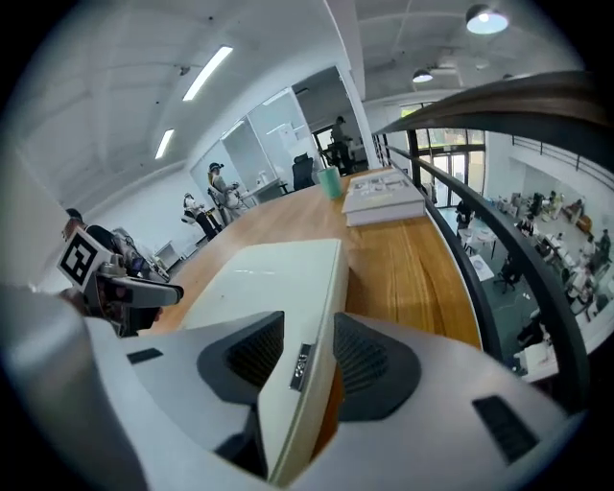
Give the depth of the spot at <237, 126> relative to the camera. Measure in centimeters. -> 254.1 cm.
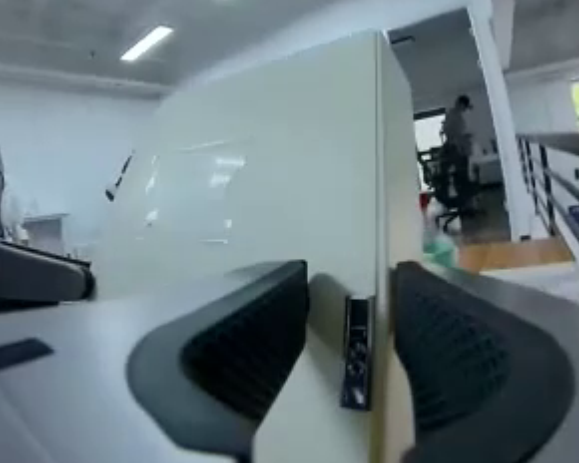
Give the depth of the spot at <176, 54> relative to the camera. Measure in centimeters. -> 463.7 cm.
